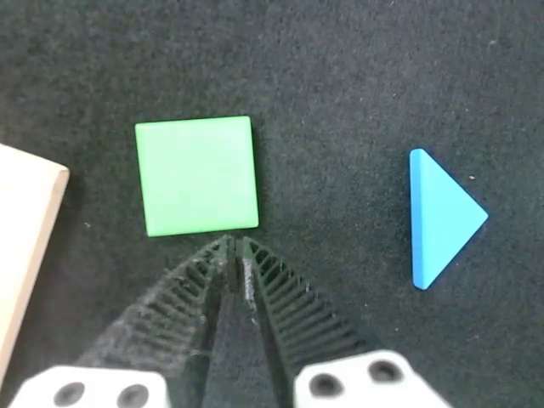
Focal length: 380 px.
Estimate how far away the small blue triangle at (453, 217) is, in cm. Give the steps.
Real size: about 2.5 cm
Opposite edges: (411, 219), (488, 217)
Size in the image = sqrt((488 - 411)^2 + (219 - 217)^2) = 77 px
Distance from the camera = focal length * real size / size in the image = 380 * 2.5 / 77 = 12.3 cm
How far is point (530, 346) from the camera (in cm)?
14.7
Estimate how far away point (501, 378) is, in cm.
14.8
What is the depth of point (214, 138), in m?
0.123
